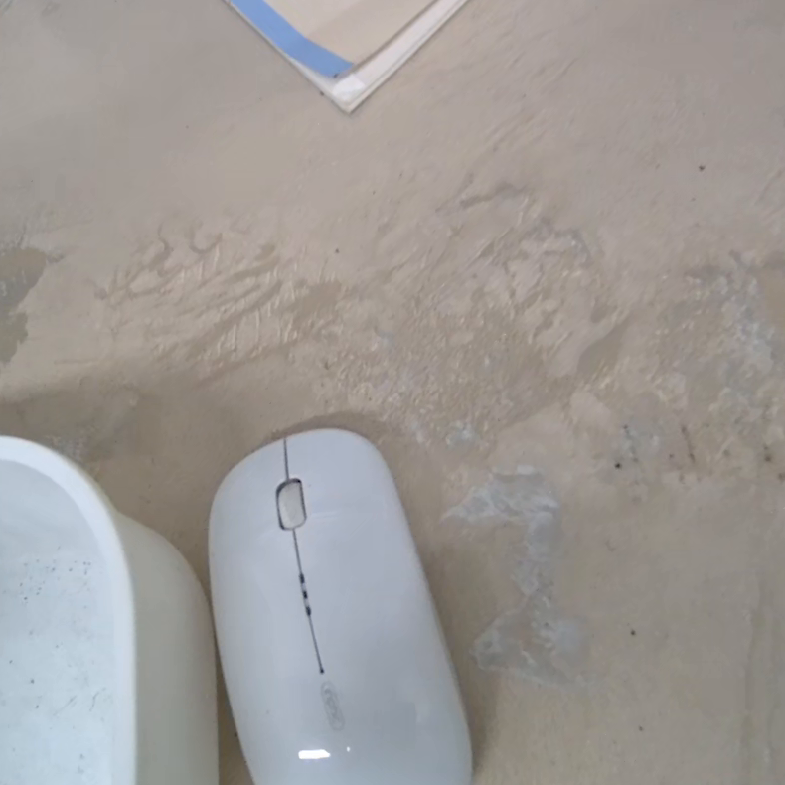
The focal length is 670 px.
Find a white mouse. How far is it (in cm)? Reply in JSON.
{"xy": [335, 659], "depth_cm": 16.7}
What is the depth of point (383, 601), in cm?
17.2
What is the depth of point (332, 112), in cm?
24.9
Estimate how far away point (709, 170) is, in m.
0.202
